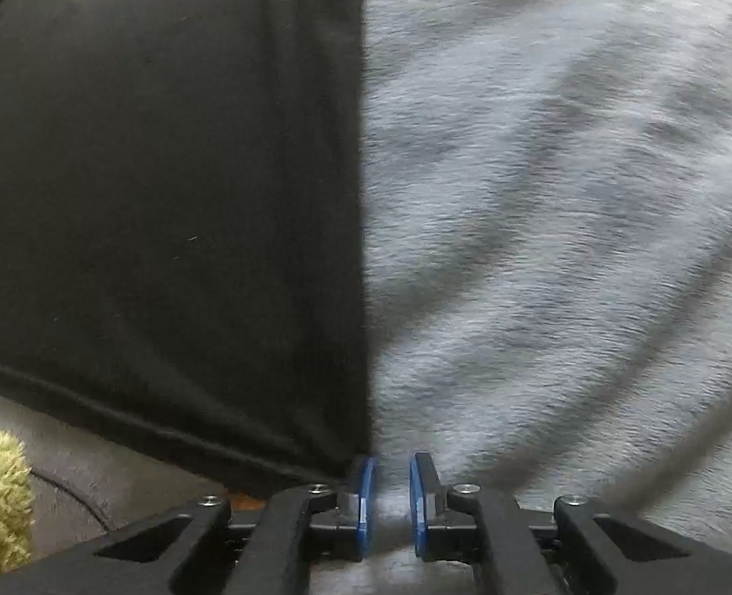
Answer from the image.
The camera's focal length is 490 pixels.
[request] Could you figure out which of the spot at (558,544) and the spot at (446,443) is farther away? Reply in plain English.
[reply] The spot at (446,443), it's more distant.
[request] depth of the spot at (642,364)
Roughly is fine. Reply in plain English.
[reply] It's roughly 15 centimetres from the lens.
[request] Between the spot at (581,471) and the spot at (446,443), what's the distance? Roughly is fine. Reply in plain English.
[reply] ~5 centimetres
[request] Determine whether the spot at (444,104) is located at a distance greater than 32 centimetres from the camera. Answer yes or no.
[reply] no
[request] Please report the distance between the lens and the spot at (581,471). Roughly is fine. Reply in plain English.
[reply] Somewhere near 15 centimetres.
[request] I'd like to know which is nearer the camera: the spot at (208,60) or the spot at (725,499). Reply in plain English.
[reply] I'd say the spot at (725,499).
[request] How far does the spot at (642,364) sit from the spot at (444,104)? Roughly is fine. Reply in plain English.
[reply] Roughly 13 centimetres.
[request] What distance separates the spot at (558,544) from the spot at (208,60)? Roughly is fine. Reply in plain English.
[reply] Straight line: 25 centimetres.
